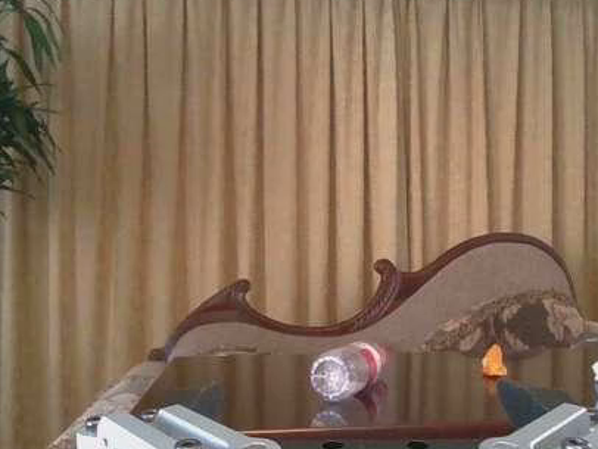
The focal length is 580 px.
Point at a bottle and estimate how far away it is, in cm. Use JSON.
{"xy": [345, 370], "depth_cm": 72.3}
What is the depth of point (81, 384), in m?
2.64
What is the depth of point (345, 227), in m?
2.77
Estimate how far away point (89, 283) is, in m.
2.64
